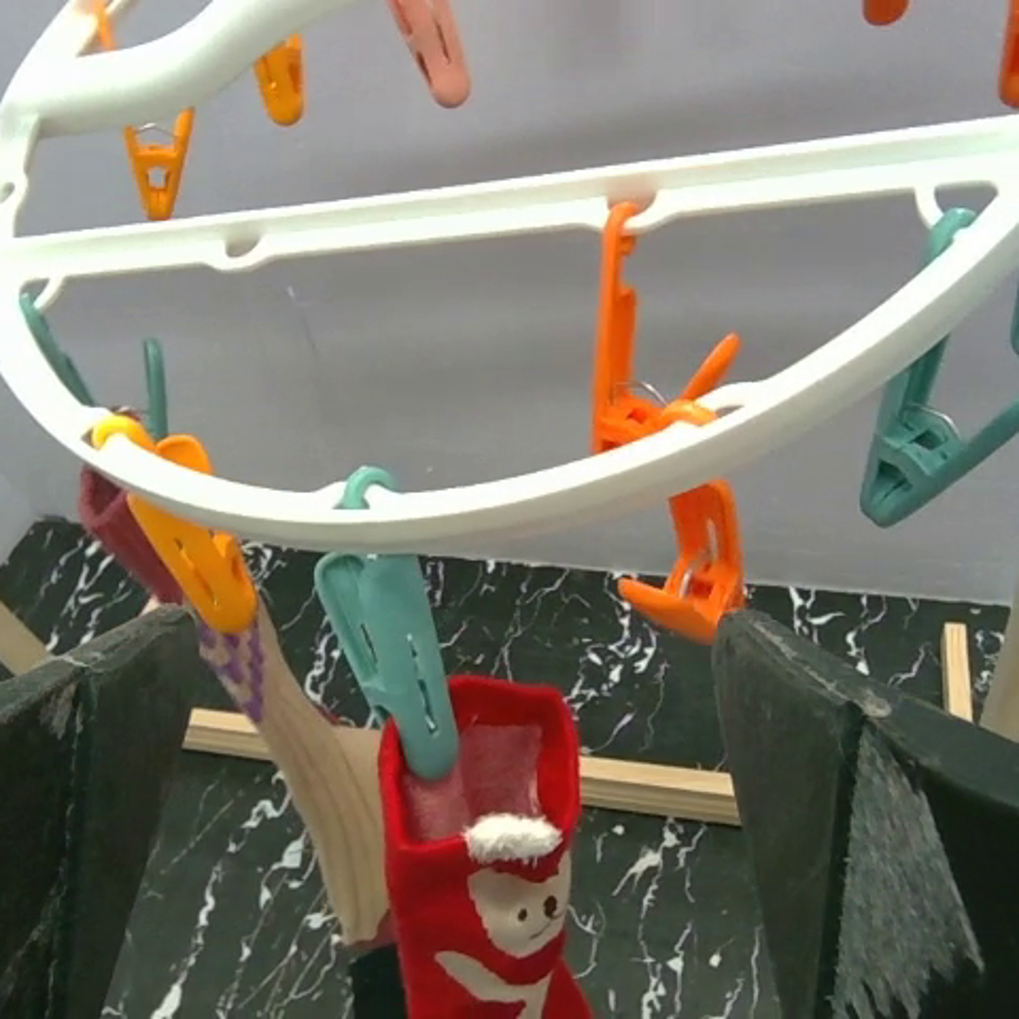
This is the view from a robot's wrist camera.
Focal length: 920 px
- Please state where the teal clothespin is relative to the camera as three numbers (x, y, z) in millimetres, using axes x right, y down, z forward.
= [-25, 30, 212]
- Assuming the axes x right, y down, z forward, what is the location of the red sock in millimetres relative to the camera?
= [1, 89, 219]
